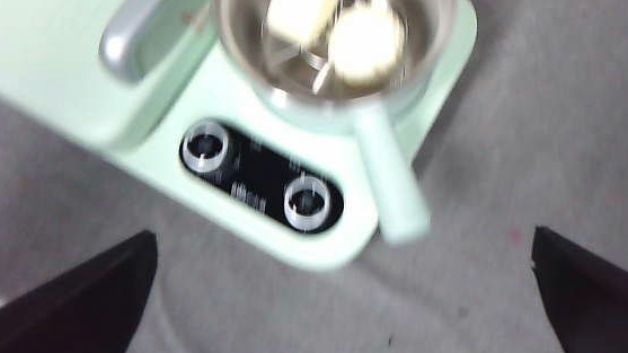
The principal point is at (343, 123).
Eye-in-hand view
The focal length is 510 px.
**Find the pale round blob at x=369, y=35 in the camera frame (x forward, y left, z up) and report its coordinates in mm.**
(338, -17, 59)

